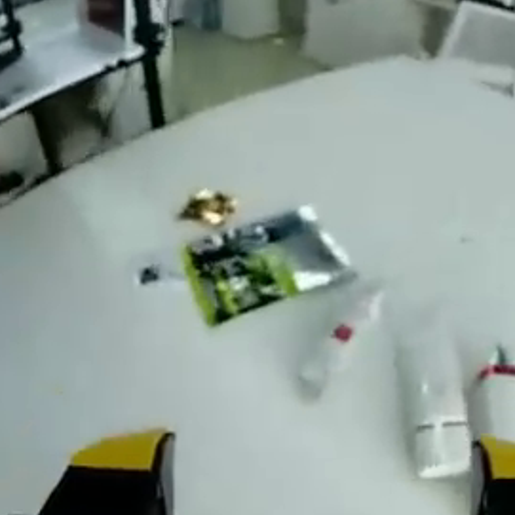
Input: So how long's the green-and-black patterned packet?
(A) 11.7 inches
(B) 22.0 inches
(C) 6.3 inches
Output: C
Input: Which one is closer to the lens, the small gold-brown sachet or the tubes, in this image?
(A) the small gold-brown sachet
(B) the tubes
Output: B
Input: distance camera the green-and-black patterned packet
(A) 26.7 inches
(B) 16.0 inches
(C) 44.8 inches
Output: B
